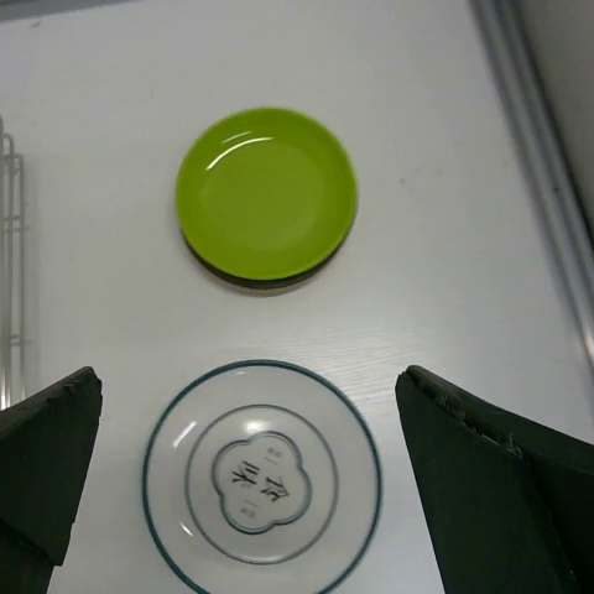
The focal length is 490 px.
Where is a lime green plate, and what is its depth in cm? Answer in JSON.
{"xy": [265, 185], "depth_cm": 42.7}
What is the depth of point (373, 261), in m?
0.418
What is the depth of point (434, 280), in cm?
41.2
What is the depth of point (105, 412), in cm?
39.7
